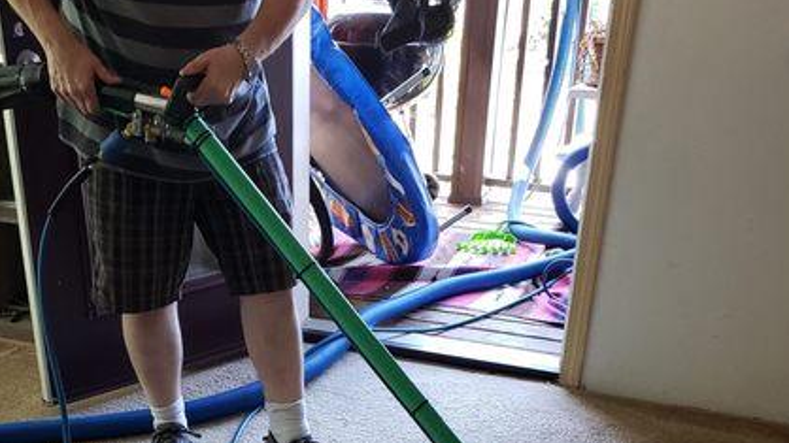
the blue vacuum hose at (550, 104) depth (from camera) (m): 4.28
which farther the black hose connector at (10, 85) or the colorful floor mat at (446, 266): colorful floor mat
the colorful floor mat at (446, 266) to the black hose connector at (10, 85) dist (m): 1.98
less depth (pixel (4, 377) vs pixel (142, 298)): pixel (142, 298)
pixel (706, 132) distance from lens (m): 2.72
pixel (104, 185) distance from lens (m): 2.40
